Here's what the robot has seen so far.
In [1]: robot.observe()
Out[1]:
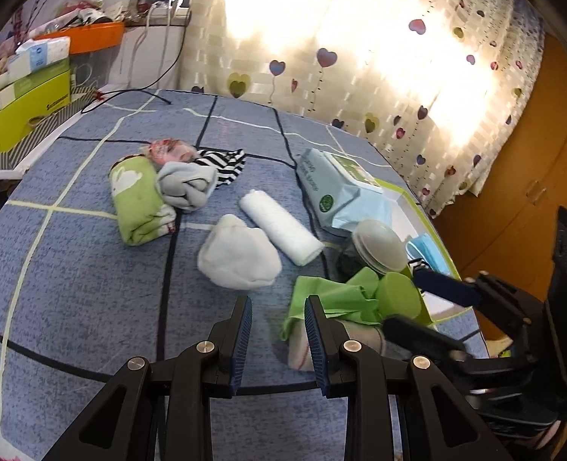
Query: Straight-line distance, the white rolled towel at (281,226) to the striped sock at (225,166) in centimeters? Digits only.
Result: 10
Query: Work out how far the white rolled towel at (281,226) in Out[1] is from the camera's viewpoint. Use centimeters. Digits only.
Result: 25
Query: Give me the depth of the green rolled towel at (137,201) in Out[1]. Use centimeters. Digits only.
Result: 19
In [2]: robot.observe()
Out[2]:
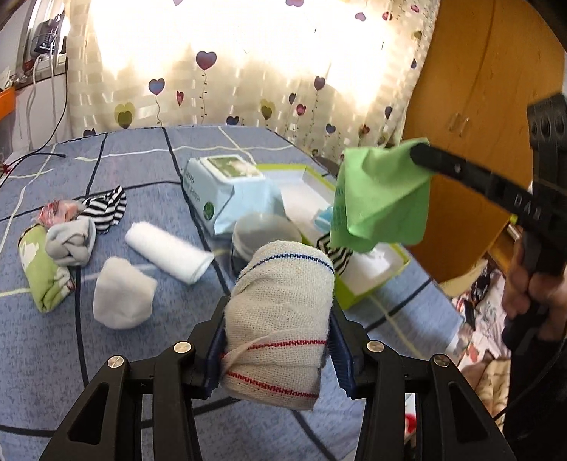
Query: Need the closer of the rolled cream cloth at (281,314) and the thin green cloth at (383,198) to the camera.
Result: rolled cream cloth
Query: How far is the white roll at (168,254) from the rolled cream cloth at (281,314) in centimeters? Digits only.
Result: 18
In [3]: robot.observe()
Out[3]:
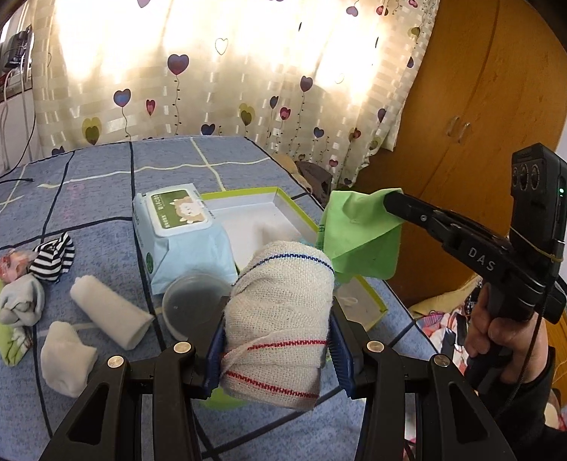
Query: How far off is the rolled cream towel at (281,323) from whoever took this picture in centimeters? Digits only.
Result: 8
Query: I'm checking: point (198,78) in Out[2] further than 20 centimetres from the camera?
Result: yes
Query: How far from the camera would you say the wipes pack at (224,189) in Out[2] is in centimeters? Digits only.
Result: 26
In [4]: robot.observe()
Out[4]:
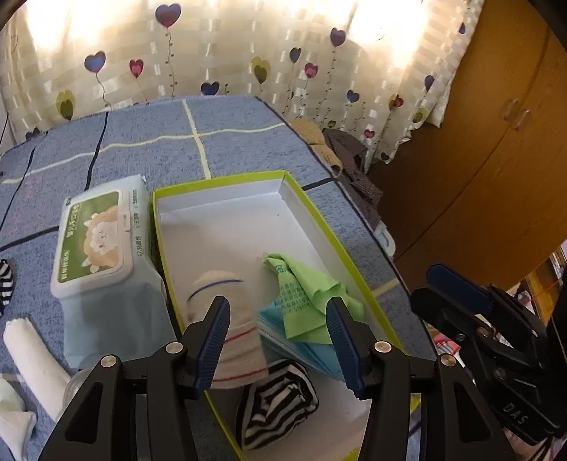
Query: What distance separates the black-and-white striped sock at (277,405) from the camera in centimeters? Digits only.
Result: 12
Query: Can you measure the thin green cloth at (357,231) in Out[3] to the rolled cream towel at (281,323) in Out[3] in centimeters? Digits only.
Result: 14
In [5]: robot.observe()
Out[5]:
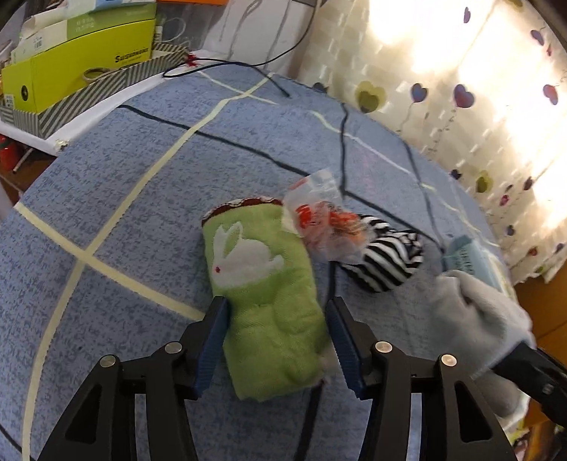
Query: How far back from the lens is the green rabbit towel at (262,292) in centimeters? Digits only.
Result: 11
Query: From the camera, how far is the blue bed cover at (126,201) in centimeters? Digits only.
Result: 14
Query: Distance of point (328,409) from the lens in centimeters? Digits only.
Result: 11
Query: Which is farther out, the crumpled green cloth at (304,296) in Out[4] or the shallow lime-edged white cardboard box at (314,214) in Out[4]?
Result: shallow lime-edged white cardboard box
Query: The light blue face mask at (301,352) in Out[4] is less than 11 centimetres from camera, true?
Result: no
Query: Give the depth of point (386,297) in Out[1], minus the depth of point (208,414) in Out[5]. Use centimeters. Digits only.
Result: 9
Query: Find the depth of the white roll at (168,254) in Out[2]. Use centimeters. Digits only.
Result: 22
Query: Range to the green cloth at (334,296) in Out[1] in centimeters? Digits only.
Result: 18
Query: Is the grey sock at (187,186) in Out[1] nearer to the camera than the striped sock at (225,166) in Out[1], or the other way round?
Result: grey sock
